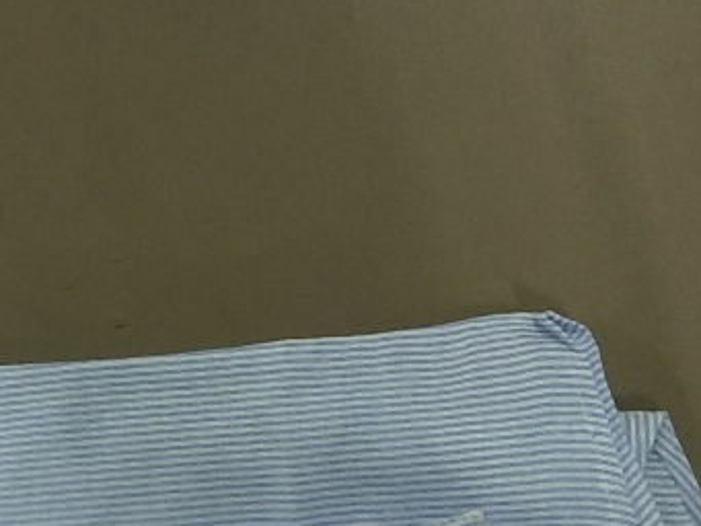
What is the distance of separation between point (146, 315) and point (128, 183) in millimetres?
42

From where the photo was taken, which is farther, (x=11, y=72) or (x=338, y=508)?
(x=11, y=72)

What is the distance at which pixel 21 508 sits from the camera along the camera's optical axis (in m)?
0.281

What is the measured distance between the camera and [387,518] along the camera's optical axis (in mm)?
269

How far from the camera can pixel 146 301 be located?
300 millimetres

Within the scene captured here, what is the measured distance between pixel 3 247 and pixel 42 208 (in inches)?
0.71

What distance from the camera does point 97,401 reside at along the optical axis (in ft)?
0.938

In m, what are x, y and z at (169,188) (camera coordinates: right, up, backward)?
(-0.057, 0.023, -0.302)

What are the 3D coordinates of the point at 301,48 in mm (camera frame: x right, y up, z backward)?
(-15, 66, -300)

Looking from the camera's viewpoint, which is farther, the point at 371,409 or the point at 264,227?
the point at 264,227

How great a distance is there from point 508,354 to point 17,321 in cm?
15.6

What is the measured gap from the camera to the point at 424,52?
294mm

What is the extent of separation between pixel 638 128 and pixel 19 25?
19.8cm

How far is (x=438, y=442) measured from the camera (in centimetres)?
27.0

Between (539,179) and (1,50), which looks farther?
(1,50)

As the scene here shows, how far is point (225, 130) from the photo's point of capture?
0.301 meters

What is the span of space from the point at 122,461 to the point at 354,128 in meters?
0.123

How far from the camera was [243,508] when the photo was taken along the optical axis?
27.4cm

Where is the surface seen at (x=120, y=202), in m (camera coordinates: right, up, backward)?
(-0.073, 0.019, -0.304)

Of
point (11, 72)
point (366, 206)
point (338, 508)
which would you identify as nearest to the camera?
point (338, 508)

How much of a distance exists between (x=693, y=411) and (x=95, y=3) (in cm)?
22.4

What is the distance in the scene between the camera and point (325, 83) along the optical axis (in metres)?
0.298

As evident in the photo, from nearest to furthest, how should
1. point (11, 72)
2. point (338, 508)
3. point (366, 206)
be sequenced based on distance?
point (338, 508) → point (366, 206) → point (11, 72)
